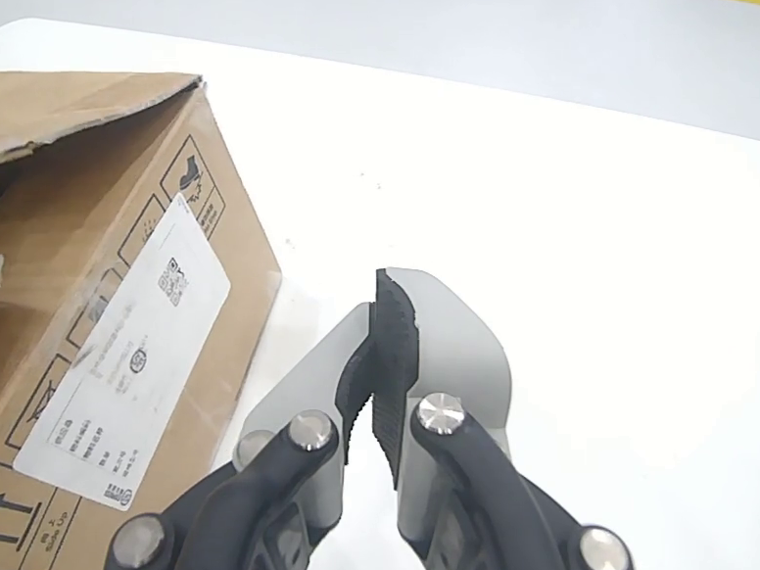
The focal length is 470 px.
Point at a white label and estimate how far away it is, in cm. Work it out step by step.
Pixel: (125, 356)
Edges: (67, 492), (201, 225)
Size in the image = √((201 - 67)² + (492 - 225)²) = 299 px
True size ≈ 12.3 cm
Distance = focal length × true size / size in the image = 470 × 12.3 / 299 = 19.3 cm
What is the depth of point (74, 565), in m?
0.176
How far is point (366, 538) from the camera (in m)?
0.261
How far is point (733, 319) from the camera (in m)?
0.303
